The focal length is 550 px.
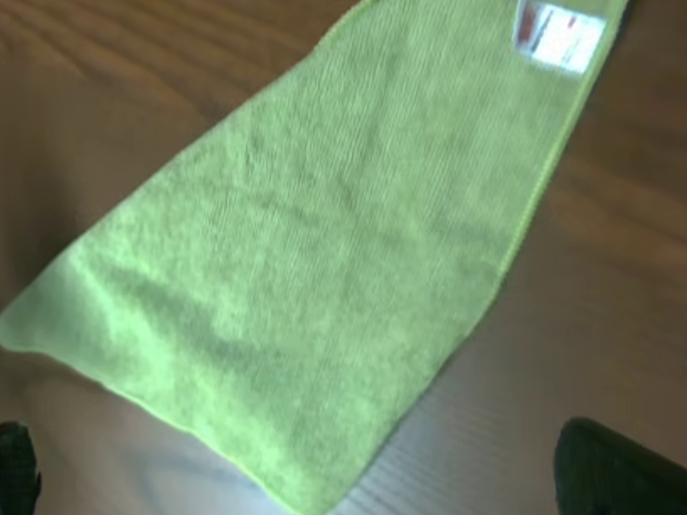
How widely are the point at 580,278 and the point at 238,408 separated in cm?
18.3

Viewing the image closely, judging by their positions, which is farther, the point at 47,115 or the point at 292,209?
the point at 47,115

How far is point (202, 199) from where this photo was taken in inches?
11.55

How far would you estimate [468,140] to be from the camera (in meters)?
0.254

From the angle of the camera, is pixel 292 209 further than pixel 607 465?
Yes

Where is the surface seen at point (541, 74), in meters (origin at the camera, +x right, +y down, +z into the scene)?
(0.083, -0.077, 0.241)

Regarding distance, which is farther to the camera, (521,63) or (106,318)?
(106,318)

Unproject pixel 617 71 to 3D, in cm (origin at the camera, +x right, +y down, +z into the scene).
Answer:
(11.0, -7.5, 23.4)

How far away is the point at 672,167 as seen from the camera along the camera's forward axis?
23.1 centimetres

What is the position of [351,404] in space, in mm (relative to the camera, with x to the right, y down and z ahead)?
(3, 75, 280)

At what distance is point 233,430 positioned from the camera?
30.0 cm

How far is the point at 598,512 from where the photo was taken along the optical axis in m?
0.087

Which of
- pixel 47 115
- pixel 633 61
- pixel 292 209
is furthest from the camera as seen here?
pixel 47 115

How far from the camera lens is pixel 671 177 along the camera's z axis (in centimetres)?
23.1

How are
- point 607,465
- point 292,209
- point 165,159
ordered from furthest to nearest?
point 165,159, point 292,209, point 607,465

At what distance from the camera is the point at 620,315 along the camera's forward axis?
0.790 feet

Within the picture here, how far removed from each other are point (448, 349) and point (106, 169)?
8.79 inches

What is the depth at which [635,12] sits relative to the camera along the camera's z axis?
0.754 ft

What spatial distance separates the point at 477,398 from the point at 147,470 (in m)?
0.208

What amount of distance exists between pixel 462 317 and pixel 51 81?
285 millimetres

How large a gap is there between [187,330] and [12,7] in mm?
243

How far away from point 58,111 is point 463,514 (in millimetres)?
328

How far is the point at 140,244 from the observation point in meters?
0.308
